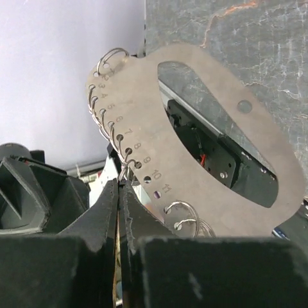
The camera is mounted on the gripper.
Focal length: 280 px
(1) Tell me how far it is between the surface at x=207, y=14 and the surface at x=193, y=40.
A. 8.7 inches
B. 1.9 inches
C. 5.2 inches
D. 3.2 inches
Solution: B.
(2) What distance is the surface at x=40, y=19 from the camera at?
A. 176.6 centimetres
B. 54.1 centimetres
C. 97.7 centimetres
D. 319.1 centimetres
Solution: B.
